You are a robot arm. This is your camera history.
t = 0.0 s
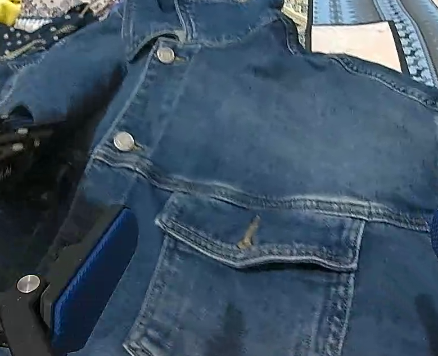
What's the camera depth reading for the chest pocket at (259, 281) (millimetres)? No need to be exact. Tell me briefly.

Maybe 203 millimetres.

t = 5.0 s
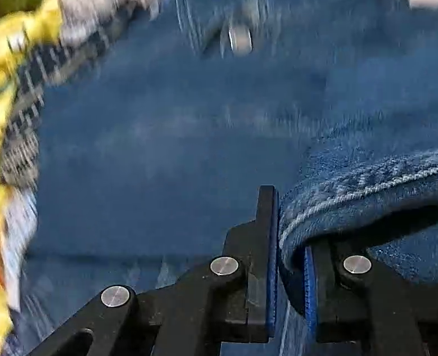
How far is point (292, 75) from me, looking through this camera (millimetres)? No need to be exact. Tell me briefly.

Somewhere near 199 millimetres.

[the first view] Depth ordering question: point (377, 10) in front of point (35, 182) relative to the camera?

No

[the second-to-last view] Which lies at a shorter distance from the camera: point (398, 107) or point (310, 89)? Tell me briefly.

It looks like point (398, 107) is nearer.

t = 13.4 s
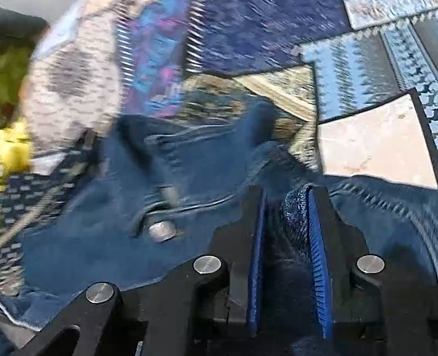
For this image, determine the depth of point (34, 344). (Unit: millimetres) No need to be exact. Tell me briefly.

About 59 millimetres.

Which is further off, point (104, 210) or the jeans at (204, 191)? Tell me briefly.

I think point (104, 210).

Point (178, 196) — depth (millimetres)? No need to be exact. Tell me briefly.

It's about 309 millimetres away.

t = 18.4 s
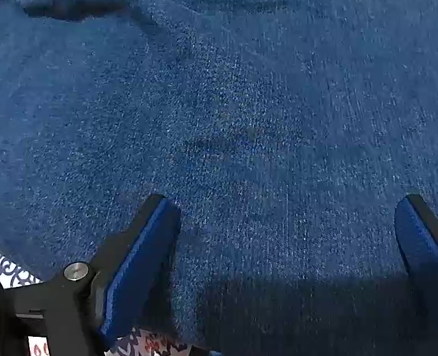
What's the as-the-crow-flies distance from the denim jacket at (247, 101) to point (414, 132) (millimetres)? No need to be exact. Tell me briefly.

Around 71 millimetres, point to point.

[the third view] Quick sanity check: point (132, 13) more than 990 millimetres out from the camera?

No

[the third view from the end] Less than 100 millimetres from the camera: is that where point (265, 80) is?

No

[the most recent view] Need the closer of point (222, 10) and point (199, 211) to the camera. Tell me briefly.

Point (199, 211) is closer to the camera.

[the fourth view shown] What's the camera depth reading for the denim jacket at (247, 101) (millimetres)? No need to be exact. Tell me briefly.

That's 139 millimetres.

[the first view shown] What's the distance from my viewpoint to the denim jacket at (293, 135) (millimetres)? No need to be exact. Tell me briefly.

Roughly 263 millimetres from the viewpoint.

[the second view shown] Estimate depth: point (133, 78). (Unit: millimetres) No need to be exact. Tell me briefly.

About 256 millimetres from the camera.

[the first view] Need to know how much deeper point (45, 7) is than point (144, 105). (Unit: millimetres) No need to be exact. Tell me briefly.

I'd say 256 millimetres.

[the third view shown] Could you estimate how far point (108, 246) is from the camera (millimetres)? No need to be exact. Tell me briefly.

The depth is 331 millimetres.

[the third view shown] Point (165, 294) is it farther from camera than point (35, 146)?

No

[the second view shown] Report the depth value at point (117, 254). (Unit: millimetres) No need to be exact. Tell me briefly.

205 millimetres.

